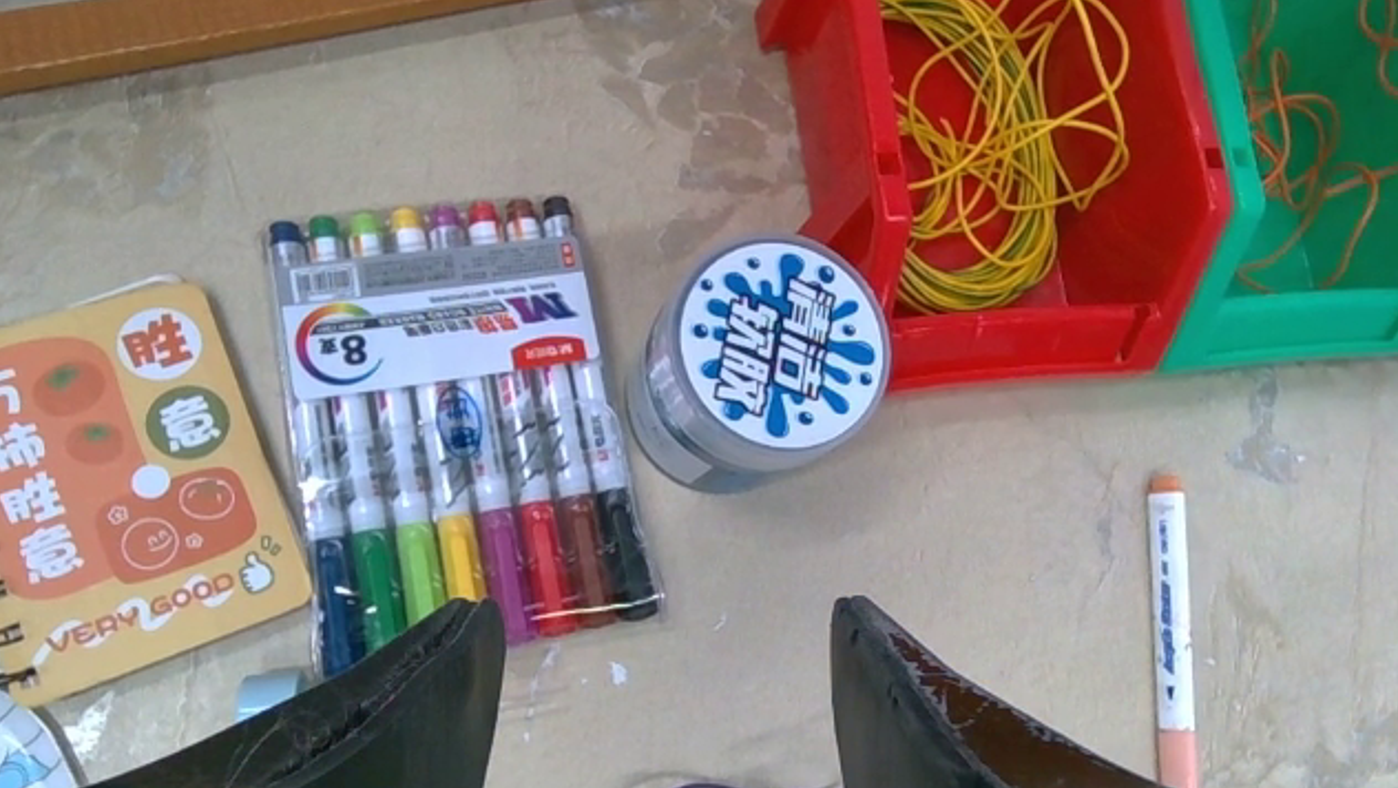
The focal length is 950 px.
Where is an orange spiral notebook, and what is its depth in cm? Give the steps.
Pixel: (69, 415)
Endpoints: (30, 321), (160, 658)
Apparent size = √((160 − 30)² + (658 − 321)²) = 361 px
Physical size ≈ 10.3 cm
Depth = focal length × physical size / apparent size = 950 × 10.3 / 361 = 27.1 cm
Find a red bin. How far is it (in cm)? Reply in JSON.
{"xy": [1093, 322], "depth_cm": 31.8}
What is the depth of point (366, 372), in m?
0.286
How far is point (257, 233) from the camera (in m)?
0.298
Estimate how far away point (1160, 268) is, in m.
0.317
